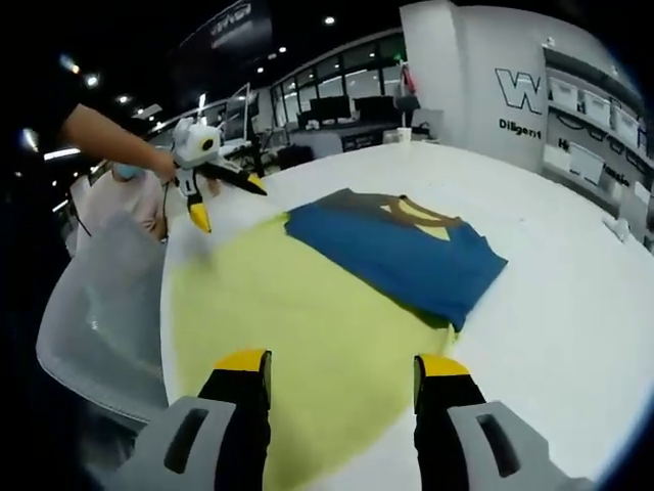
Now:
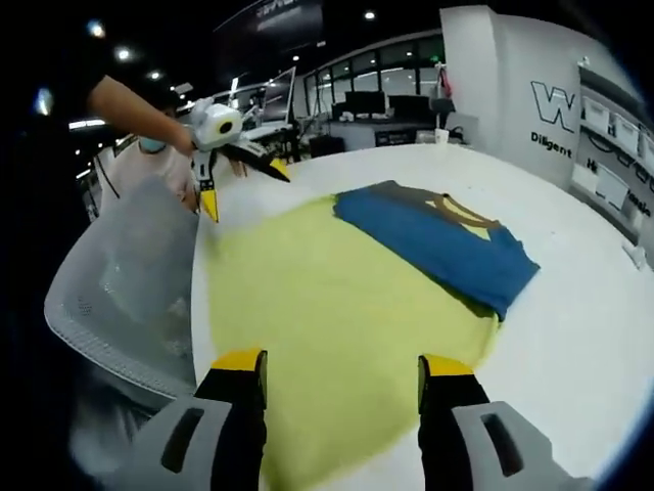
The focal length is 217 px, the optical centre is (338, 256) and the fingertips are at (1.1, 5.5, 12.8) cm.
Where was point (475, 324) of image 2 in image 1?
[429, 336]
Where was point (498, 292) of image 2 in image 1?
[455, 298]
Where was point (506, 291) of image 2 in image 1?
[466, 295]
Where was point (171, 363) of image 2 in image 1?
[145, 392]
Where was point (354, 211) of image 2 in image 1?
[304, 227]
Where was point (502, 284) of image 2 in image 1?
[461, 288]
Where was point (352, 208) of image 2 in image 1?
[302, 224]
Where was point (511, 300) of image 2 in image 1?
[472, 304]
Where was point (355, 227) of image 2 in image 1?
[304, 244]
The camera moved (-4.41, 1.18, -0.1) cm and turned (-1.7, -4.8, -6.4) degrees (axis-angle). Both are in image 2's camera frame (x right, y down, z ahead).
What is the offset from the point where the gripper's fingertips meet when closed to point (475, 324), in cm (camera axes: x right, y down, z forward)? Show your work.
In image 1: (429, 336)
Lens distortion: too large to triangulate
Estimated depth ~ 17.1 cm
Right of the camera ~ 13.1 cm
Down from the camera ~ 6.6 cm
From the fingertips = (right, down, depth) - fingertips = (13.1, 6.6, 17.1) - (1.1, 5.5, 12.8) = (12.0, 1.1, 4.3) cm
Between the fingers? no
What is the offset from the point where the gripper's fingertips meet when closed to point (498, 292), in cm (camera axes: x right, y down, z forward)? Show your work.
In image 1: (455, 298)
Lens distortion: too large to triangulate
Estimated depth ~ 18.8 cm
Right of the camera ~ 17.4 cm
Down from the camera ~ 3.9 cm
From the fingertips = (right, down, depth) - fingertips = (17.4, 3.9, 18.8) - (1.1, 5.5, 12.8) = (16.3, -1.6, 6.0) cm
Between the fingers? no
